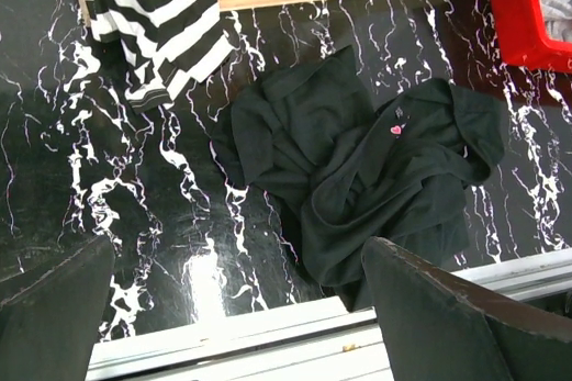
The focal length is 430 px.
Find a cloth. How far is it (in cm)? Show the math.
Position in the image: (359, 172)
Edge pixels: (299, 65), (458, 251)
Size in the image = sqrt((458 - 299)^2 + (251 - 65)^2) = 245 px
Real size ≈ 28.2 cm
Distance from the camera = focal length * real size / size in the image = 430 * 28.2 / 245 = 49.5 cm
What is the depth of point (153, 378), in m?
0.412
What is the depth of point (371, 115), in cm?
52.9
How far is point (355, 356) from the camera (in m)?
0.476
